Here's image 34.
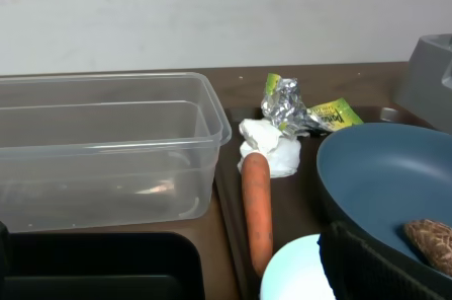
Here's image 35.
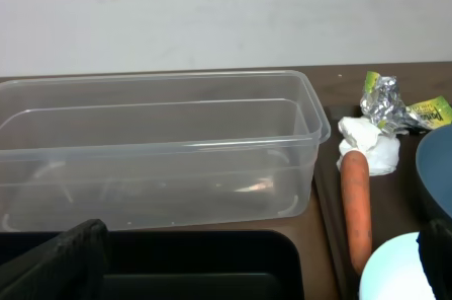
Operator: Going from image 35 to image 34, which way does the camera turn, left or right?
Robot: right
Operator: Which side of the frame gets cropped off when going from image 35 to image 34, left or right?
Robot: left
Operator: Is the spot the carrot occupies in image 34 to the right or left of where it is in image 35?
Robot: left
